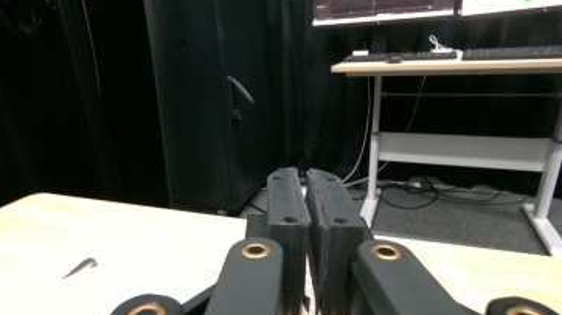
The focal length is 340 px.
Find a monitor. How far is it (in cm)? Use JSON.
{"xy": [342, 6], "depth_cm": 150.7}
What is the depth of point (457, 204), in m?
1.693
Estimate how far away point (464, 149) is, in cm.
153.7
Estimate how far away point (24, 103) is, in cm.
120.4
